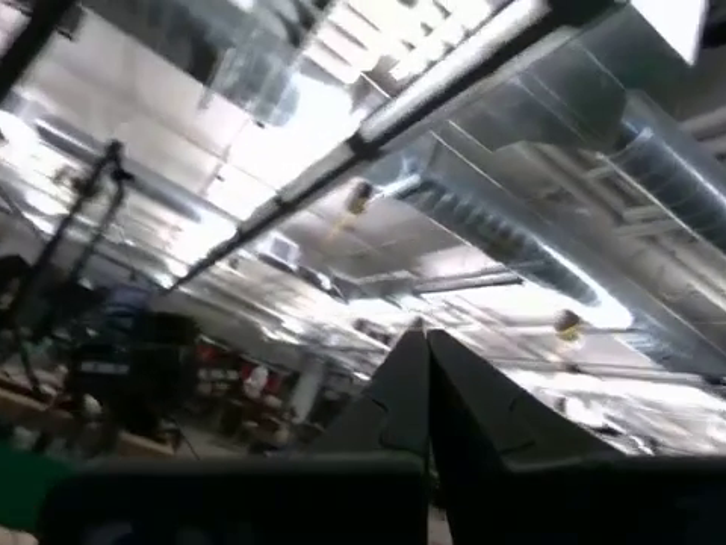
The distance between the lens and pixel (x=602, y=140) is 6.0 feet.
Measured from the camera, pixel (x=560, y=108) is 5.8 feet away.
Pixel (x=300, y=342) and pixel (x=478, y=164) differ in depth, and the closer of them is pixel (x=478, y=164).
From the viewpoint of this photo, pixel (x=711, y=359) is 11.0 feet away.
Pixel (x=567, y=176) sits 8.7 feet from the camera.
